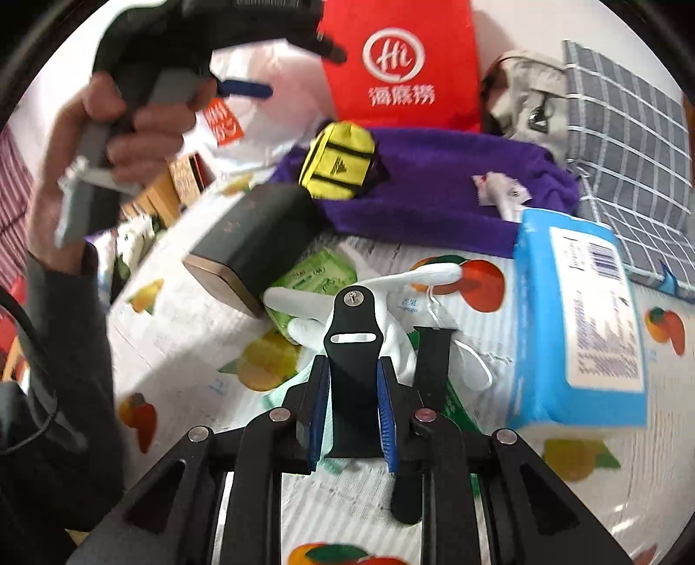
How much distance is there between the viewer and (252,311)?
0.225 m

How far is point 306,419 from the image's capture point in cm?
7.5

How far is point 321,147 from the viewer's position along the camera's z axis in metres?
0.290

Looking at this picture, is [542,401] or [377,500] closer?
[542,401]

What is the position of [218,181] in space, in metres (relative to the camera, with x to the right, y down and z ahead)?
(-0.278, -0.239, 0.469)

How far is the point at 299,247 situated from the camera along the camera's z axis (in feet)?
0.840

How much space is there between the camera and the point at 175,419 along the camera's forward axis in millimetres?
184

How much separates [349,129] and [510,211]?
0.207 meters

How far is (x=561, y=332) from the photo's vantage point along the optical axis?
10.9 cm

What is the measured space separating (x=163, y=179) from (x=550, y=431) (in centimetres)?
109.3

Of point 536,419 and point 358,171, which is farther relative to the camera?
point 358,171

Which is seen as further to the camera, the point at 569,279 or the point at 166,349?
the point at 166,349

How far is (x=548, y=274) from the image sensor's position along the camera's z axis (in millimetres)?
131

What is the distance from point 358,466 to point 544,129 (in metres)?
0.433

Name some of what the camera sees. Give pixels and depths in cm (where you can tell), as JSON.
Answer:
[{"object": "glove", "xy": [395, 341]}, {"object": "tissue pack", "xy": [578, 322], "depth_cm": 10.8}, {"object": "strap", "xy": [354, 361], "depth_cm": 11.9}]

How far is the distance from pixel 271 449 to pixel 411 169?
0.348m

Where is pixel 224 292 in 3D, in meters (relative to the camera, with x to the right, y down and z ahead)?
(-0.113, -0.003, 0.217)

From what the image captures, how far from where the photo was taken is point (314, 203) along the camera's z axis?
0.253 metres
